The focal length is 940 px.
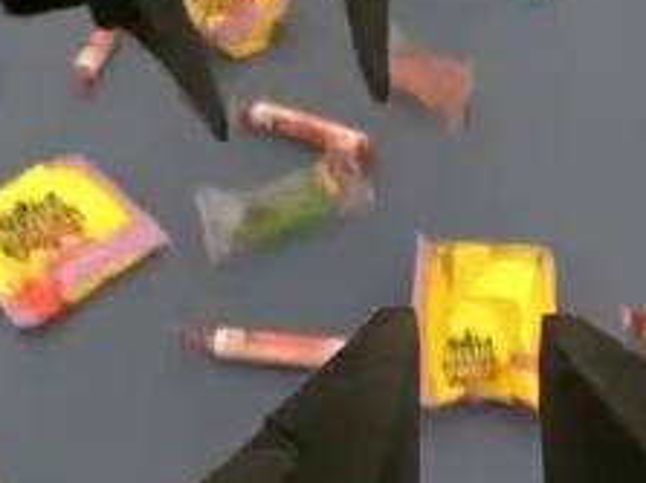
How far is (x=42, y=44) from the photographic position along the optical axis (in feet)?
1.836

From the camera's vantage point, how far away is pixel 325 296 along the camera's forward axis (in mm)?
400

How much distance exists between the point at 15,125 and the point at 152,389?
199mm

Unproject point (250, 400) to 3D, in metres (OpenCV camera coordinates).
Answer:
(-0.027, 0.061, 0.372)

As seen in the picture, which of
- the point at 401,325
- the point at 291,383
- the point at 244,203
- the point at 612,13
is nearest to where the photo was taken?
the point at 401,325

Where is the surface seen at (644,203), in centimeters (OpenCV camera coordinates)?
(14.3, -1.7, 40.7)

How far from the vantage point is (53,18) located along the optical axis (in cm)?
57.5

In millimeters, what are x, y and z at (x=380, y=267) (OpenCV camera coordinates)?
(26, 11, 406)

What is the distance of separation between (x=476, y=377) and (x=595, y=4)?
0.265 metres

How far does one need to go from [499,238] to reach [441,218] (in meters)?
0.029

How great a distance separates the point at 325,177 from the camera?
437 mm

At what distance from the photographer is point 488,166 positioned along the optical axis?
43.7cm

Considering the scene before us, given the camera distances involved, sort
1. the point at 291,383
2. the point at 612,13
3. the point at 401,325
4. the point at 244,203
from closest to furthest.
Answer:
the point at 401,325 < the point at 291,383 < the point at 244,203 < the point at 612,13

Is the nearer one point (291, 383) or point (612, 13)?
point (291, 383)

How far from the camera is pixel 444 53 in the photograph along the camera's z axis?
0.499m

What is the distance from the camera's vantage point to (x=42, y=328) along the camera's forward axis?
16.22 inches

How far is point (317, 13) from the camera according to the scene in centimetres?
54.2

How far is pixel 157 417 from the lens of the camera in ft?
1.225

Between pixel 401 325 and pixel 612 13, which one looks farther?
pixel 612 13

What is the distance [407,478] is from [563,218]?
0.343 meters

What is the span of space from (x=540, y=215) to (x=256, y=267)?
5.00 inches

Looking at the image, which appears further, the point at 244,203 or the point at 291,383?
the point at 244,203
